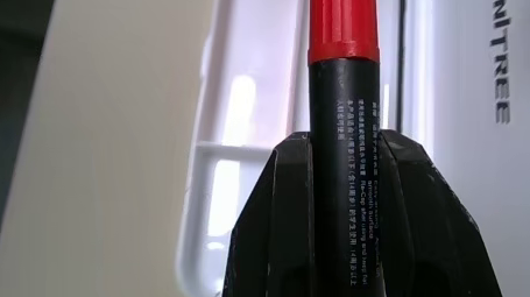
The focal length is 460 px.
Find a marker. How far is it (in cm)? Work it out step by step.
Position in the image: (344, 48)
Edges: (311, 139), (378, 138)
Size in pixels = √((378 - 311)² + (139 - 138)²) = 67 px
True size ≈ 1.7 cm
Depth = focal length × true size / size in pixels = 460 × 1.7 / 67 = 11.7 cm
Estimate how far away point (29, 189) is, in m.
0.185
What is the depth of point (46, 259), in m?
0.179
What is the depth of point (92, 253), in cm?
18.1
